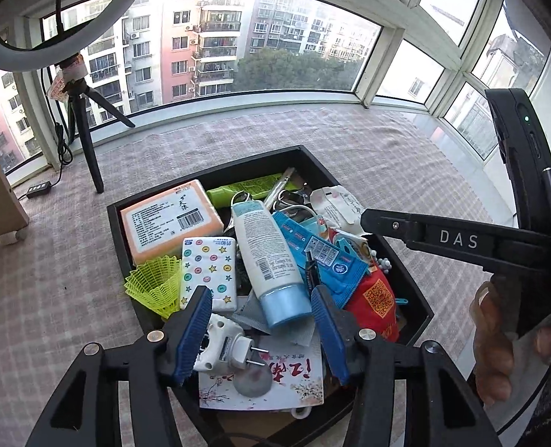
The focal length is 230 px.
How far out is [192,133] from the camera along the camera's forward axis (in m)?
0.405

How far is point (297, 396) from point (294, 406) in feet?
0.037

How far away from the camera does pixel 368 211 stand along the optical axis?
16.7cm

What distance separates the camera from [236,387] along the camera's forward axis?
0.165 meters

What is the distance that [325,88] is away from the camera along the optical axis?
0.603m

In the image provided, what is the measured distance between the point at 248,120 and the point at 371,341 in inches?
19.12

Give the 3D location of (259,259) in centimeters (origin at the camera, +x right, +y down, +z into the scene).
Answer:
(-1.4, 3.2, 20.4)

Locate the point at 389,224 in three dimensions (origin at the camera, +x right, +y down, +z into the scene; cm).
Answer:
(7.8, 0.1, 14.5)

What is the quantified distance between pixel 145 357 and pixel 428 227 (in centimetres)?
12.9

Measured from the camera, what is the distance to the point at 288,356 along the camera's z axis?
0.624 ft

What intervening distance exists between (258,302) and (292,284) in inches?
1.42

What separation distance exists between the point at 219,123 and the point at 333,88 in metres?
0.411

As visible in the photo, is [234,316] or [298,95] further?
[298,95]

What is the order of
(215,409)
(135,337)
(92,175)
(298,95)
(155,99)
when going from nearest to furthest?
1. (215,409)
2. (135,337)
3. (92,175)
4. (155,99)
5. (298,95)

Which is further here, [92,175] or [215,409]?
[92,175]

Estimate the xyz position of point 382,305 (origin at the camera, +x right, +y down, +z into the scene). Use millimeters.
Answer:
(114, 85, 213)

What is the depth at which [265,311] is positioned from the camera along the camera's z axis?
183mm

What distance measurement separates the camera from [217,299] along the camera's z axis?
0.190m

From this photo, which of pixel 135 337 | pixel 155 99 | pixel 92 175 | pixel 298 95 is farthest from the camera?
pixel 298 95

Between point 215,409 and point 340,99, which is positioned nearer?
point 215,409

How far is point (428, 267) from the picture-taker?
14.09 inches

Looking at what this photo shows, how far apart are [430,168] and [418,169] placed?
3.29 inches

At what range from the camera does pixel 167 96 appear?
0.393 meters
